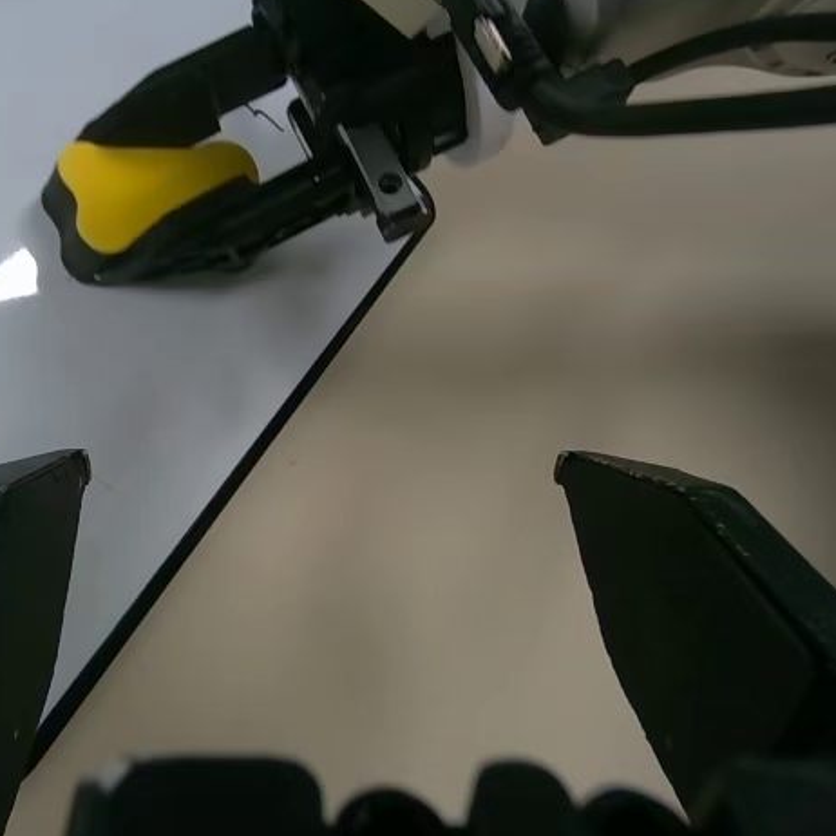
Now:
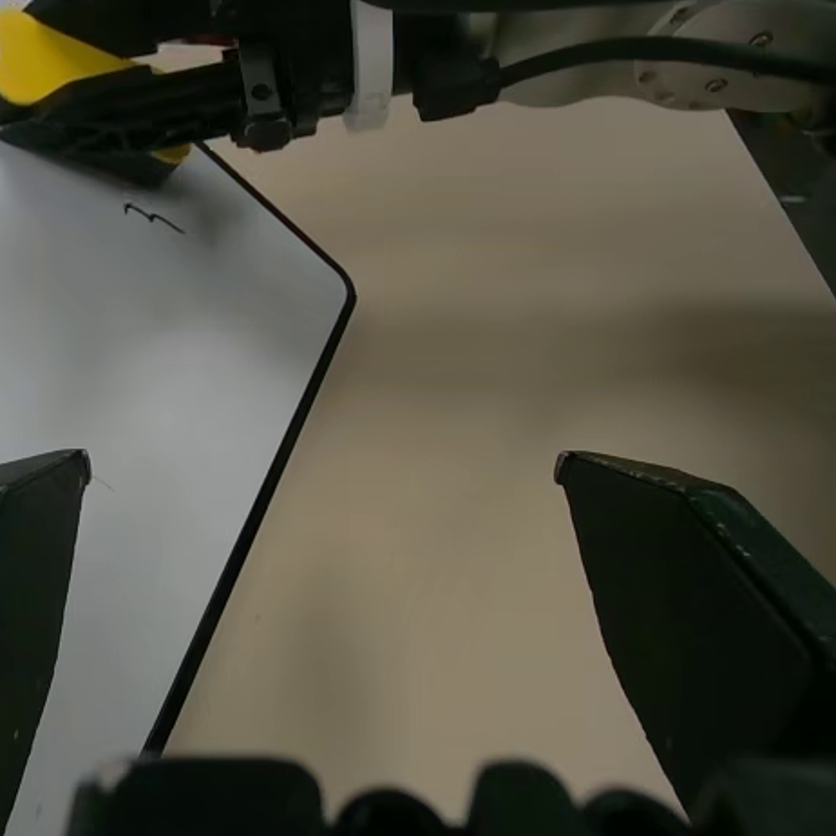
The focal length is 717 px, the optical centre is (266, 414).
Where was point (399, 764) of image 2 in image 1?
[396, 595]
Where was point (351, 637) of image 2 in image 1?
[375, 495]
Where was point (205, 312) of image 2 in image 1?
hidden
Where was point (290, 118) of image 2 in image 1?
moved
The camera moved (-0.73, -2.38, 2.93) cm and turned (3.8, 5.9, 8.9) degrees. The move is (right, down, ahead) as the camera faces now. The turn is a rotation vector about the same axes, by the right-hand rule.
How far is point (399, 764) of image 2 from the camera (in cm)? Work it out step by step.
Match in image 1: (396, 595)
Lens distortion: small
Without the rotation = (396, 595) rotated by (-3.8, -5.9, -8.9) degrees = (353, 626)
Parallax in y = 626 − 764 = -138 px
Pixels from centre = 626 − 414 = 212 px
Depth = (focal length × move down − pixels from centre × move ahead) ÷ parallax = (717 × (-2.38) − 212 × 2.93) ÷ (-138) = (-1706.46 − 621.16) ÷ (-138) = -2327.62 ÷ (-138) = 16.9 cm
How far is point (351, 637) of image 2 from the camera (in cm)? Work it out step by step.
Match in image 1: (375, 495)
Lens distortion: small
Without the rotation = (375, 495) rotated by (-3.8, -5.9, -8.9) degrees = (316, 530)
Parallax in y = 530 − 637 = -107 px
Pixels from centre = 530 − 414 = 116 px
Depth = (focal length × move down − pixels from centre × move ahead) ÷ parallax = (717 × (-2.38) − 116 × 2.93) ÷ (-107) = (-1706.46 − 339.88) ÷ (-107) = -2046.34 ÷ (-107) = 19.1 cm
